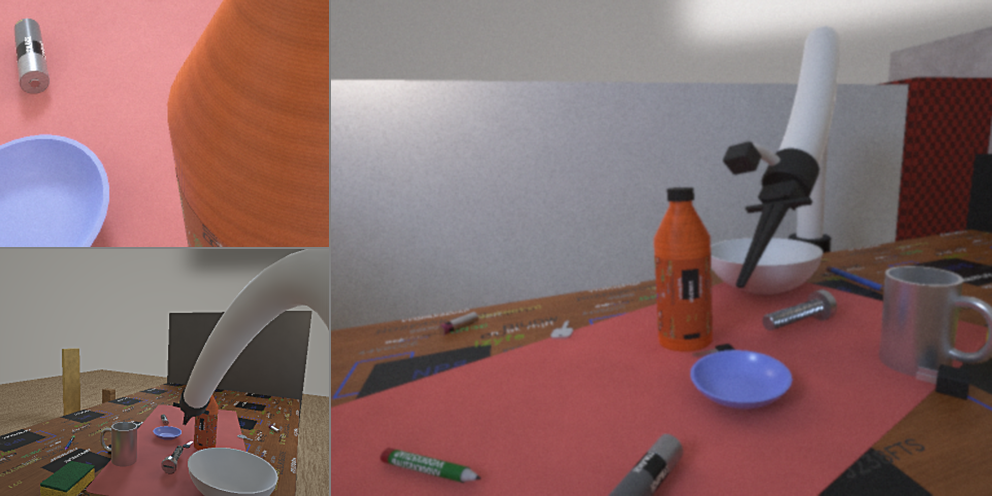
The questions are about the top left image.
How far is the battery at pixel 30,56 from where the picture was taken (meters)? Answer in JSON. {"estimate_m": 0.297}
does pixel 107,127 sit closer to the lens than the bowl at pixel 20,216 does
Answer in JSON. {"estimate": false}
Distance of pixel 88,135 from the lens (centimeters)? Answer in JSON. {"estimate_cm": 26.9}
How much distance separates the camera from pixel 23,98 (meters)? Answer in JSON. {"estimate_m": 0.300}
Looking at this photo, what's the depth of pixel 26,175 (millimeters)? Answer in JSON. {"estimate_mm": 246}
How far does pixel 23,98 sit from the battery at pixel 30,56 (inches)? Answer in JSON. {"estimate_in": 1.2}
